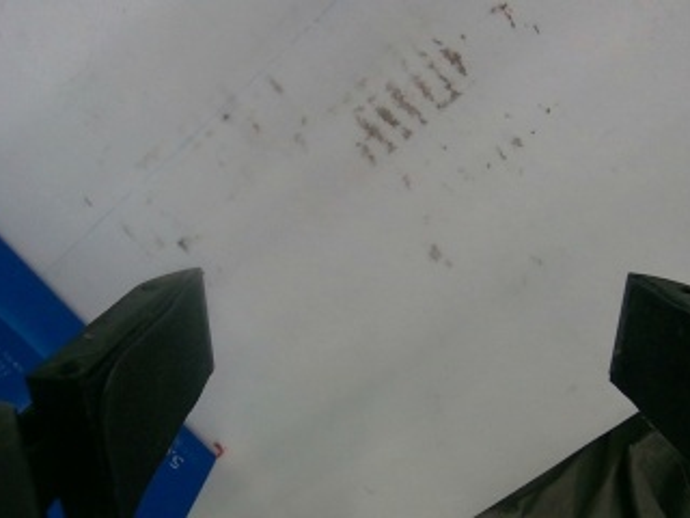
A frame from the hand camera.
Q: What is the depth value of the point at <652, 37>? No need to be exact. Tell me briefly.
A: Around 23 cm.
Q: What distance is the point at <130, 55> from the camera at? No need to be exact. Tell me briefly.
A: 25 cm or so.
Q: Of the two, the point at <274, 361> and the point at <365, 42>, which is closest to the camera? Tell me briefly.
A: That's the point at <365, 42>.
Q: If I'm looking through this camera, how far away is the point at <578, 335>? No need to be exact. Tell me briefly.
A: The point at <578, 335> sits about 27 cm away.
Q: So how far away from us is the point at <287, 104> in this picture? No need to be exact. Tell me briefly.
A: It's about 25 cm away.
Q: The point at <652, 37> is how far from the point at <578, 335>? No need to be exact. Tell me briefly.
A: I'd say 16 cm.
